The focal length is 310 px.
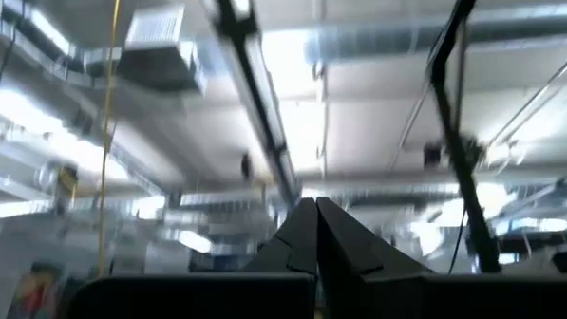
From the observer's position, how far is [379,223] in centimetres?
362.9

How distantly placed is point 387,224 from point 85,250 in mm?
3206

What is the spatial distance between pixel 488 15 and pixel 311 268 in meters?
2.16

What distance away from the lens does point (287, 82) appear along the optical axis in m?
2.21

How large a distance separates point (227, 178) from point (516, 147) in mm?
2769

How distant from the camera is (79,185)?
289.1 centimetres

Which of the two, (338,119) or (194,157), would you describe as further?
(194,157)

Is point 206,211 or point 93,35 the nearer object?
point 93,35

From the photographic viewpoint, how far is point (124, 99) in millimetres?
2328

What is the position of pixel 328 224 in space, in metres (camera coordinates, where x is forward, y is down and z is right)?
(0.084, 0.018, 0.012)

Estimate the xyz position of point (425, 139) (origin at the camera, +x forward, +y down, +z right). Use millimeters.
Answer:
(2841, -190, 1326)

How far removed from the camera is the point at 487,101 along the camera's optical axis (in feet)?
7.36

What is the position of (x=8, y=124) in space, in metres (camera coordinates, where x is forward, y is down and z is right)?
(2.278, -0.257, -2.043)

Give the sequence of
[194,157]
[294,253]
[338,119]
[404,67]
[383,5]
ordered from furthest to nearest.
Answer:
[194,157] → [338,119] → [404,67] → [383,5] → [294,253]

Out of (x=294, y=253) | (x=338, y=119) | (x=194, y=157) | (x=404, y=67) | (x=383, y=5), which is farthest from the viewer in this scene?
(x=194, y=157)

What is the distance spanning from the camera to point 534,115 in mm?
2367

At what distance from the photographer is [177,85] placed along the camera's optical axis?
223.9 centimetres

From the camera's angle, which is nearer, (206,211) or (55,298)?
(55,298)

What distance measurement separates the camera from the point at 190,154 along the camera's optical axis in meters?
2.95

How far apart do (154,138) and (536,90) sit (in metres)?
3.02

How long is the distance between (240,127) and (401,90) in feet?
4.42

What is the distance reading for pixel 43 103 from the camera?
85.09 inches

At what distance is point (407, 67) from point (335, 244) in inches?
92.72
